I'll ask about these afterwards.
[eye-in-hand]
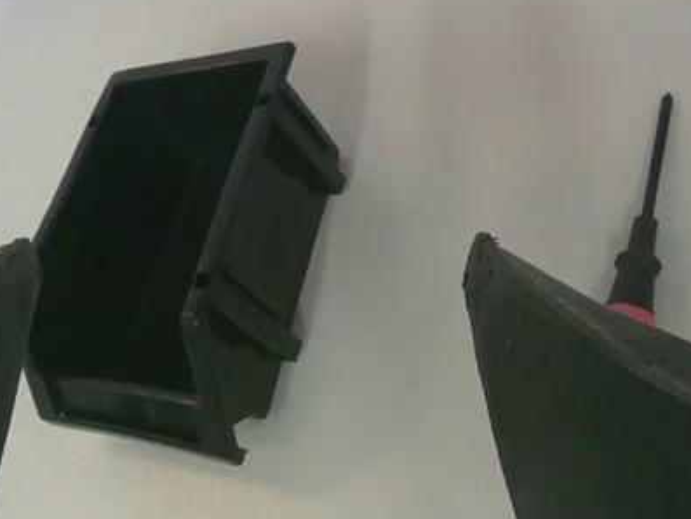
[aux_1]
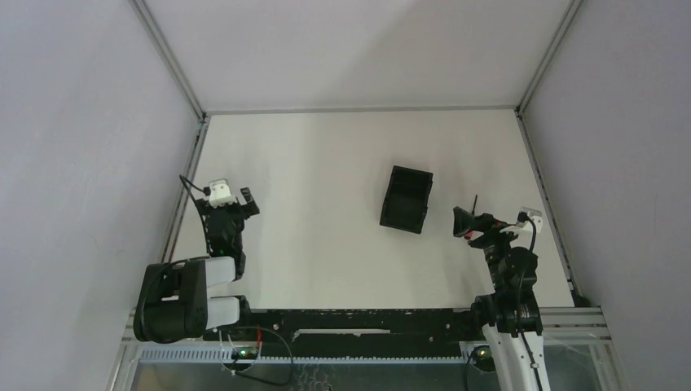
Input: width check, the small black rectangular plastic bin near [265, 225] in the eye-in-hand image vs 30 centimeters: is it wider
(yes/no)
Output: No
